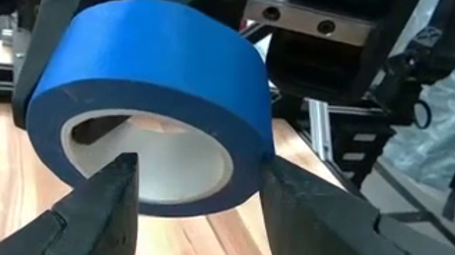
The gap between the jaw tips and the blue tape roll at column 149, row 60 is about 3 centimeters.
